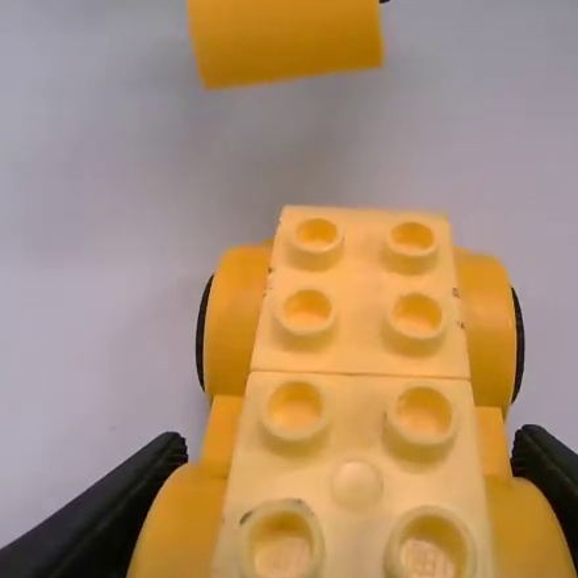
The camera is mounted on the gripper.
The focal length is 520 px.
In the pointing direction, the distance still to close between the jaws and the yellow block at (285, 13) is 2.6 centimetres.
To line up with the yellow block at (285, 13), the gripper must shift left.
